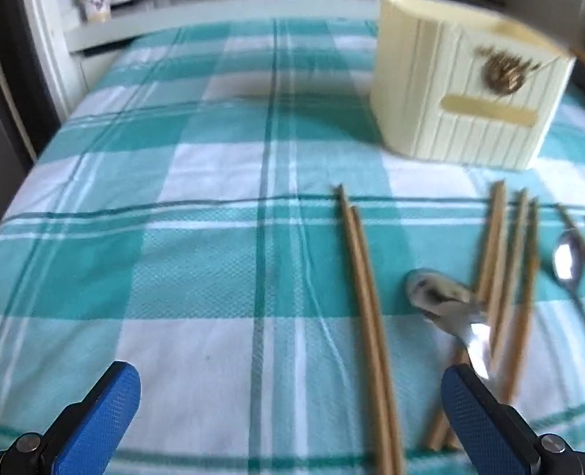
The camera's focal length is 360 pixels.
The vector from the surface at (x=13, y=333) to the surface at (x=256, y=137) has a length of 0.251 m.
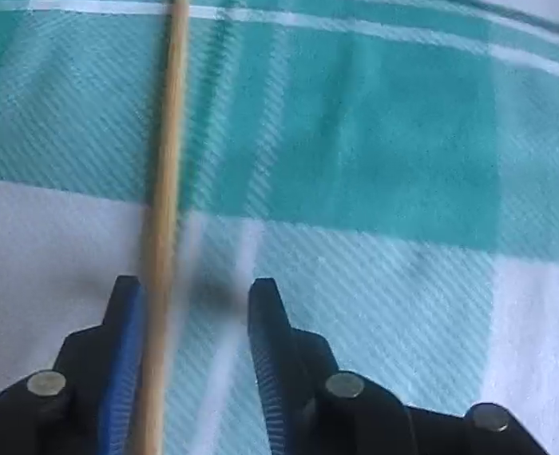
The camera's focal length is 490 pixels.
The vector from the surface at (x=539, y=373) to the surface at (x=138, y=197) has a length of 0.135 m.
